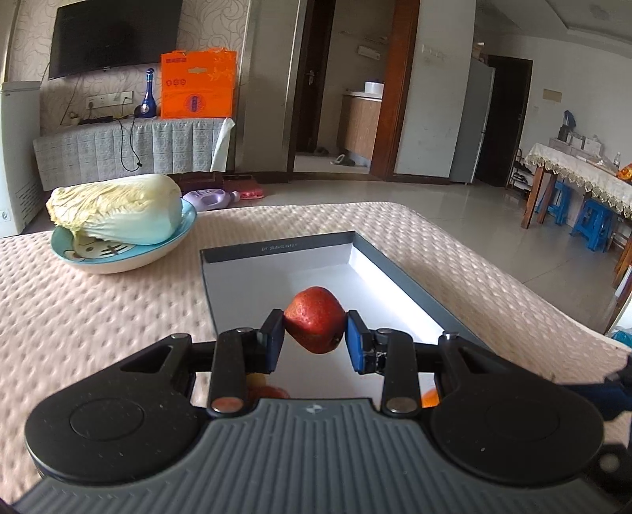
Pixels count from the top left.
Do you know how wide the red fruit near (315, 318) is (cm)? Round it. 3cm or so.
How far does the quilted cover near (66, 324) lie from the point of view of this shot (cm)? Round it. The depth is 20cm.
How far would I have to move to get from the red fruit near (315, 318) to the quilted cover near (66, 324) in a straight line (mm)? Straight line: 243mm.
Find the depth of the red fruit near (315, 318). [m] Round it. 0.14m from the camera.
